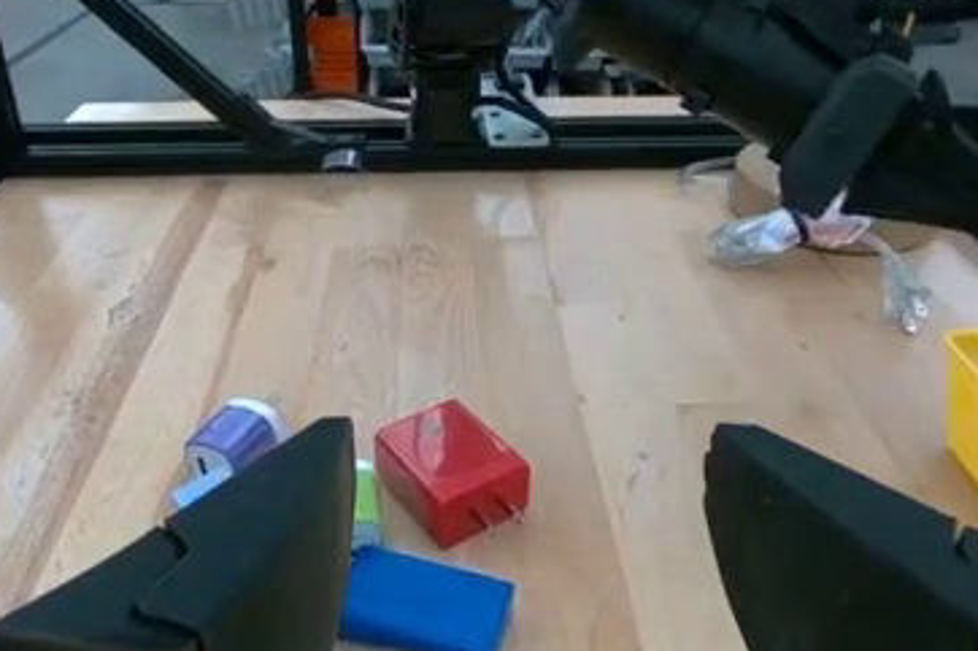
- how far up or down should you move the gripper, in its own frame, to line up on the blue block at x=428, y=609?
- down 16.1 centimetres
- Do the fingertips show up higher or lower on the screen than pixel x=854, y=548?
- higher
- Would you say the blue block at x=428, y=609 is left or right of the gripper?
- left
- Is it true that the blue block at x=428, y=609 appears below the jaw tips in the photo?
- yes
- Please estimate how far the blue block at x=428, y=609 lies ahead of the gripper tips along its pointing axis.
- approx. 16.3 centimetres
